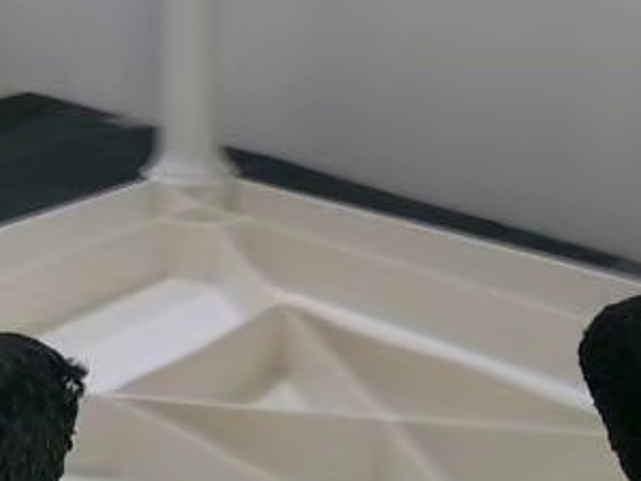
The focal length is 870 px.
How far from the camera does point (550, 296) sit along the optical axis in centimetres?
40.5

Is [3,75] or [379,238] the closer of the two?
[379,238]

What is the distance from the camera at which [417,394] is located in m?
0.33

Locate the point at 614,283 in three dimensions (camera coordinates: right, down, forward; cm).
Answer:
(13.1, 1.9, 39.5)

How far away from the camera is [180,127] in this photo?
50.5 cm

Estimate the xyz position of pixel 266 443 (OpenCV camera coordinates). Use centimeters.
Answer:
(-1.8, 6.7, 28.6)

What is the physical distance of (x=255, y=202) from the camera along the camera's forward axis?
1.660 feet

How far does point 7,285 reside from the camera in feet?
1.31

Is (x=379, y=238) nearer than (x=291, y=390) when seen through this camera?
No

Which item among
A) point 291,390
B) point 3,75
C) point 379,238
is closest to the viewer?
point 291,390

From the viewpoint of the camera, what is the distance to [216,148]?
51.2cm

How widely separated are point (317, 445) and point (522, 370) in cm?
12.4

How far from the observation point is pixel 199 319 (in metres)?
0.41

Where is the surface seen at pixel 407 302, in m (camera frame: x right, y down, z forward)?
(0.040, 0.029, 0.407)

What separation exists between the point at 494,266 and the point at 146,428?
20.3 centimetres

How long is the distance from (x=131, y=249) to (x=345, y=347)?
0.16 metres

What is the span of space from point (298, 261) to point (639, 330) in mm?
358

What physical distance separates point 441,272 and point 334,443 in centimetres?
16.1

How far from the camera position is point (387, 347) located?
0.34m

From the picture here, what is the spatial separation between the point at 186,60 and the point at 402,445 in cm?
29.0

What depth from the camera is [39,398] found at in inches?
3.49

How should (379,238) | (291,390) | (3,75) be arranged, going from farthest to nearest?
1. (3,75)
2. (379,238)
3. (291,390)
